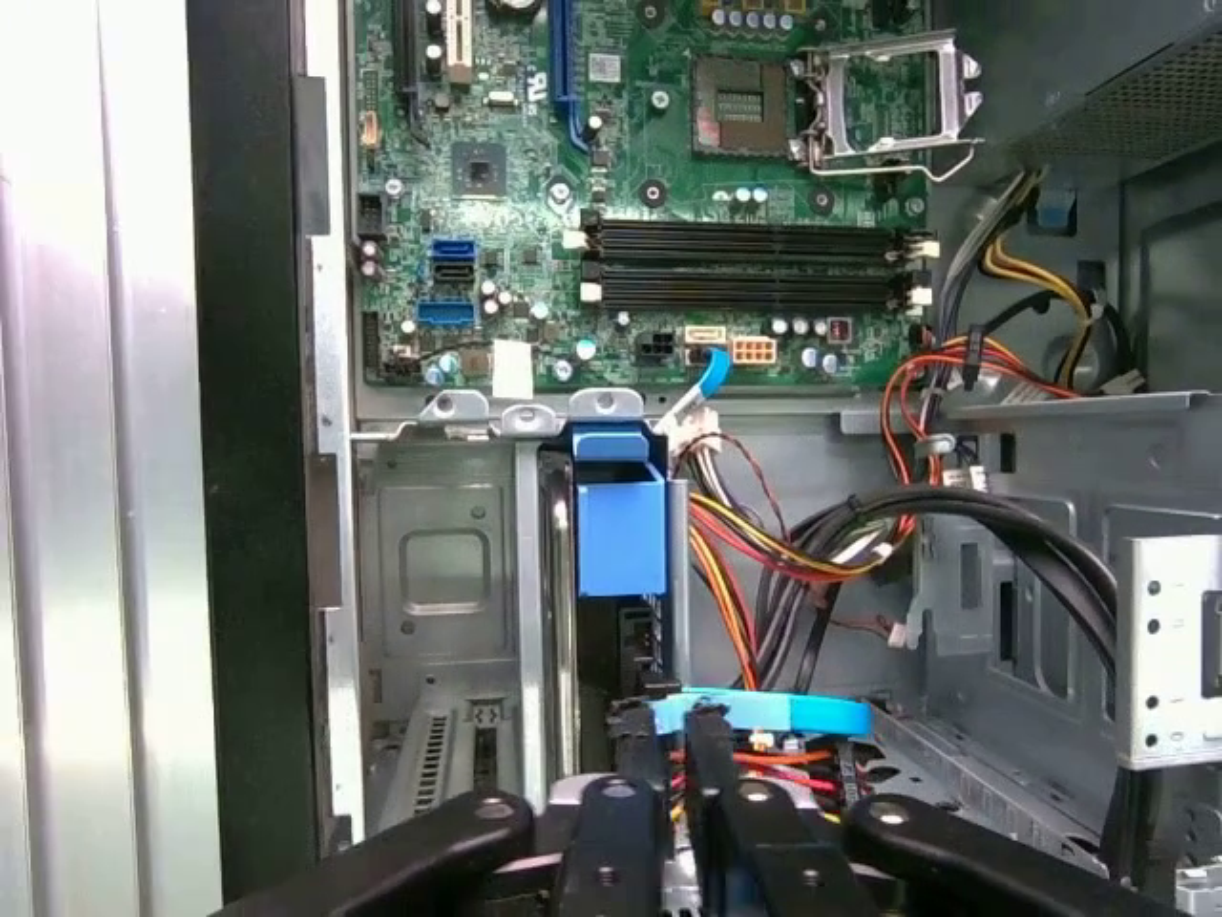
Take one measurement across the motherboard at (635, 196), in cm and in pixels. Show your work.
Actual size ≈ 24.3 cm
Opposite edges: (358, 196), (925, 196)
Size in the image = 925 - 358 = 567 px
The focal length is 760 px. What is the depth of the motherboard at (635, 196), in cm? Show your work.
Distance = focal length · actual size / size in the image = 760 · 24.3 / 567 = 32.6 cm
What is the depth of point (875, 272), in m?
0.33
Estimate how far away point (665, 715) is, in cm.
17.8
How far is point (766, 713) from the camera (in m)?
0.18
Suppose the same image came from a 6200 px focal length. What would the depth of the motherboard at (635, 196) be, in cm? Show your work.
Distance = focal length · actual size / size in the image = 6200 · 24.3 / 567 = 265.7 cm
